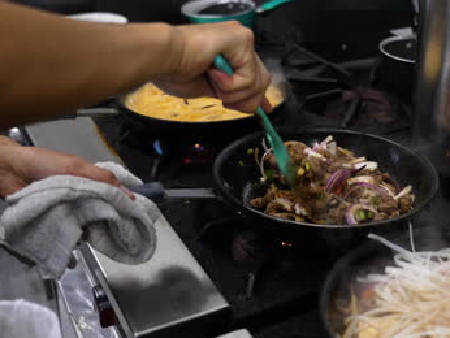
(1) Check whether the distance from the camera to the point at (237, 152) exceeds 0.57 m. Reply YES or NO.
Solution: YES
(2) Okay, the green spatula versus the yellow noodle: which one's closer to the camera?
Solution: green spatula
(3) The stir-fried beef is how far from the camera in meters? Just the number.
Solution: 1.19
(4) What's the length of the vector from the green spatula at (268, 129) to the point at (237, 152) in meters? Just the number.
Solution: 0.10
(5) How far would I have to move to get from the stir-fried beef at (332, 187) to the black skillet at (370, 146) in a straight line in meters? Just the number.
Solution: 0.12
